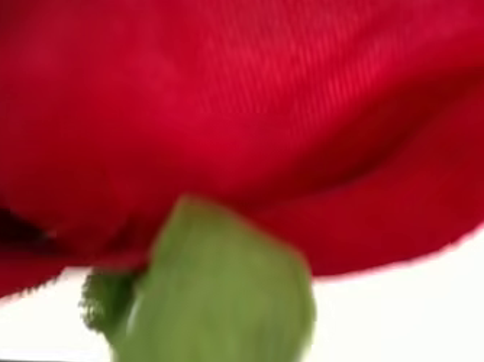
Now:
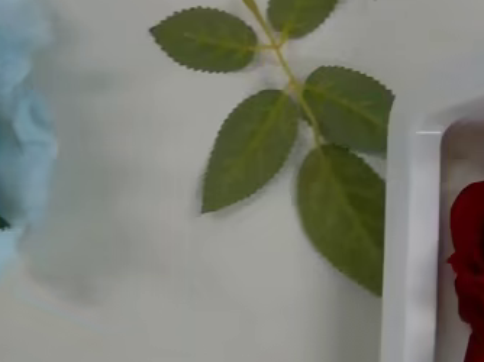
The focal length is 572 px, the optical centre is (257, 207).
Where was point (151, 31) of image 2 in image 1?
out of view
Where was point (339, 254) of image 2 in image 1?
out of view
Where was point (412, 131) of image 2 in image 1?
out of view
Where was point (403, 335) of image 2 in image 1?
out of view
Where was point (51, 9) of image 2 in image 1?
out of view
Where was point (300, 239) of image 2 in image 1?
out of view
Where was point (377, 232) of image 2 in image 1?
out of view
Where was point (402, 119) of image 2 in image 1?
out of view
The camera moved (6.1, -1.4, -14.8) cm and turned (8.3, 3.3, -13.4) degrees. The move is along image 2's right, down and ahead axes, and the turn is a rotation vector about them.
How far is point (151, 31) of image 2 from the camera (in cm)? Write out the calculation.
In image 1: out of view, so can't triangulate
Estimated depth ≈ 24.6 cm
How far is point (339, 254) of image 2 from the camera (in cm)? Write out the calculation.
In image 1: out of view, so can't triangulate
Estimated depth ≈ 25.0 cm
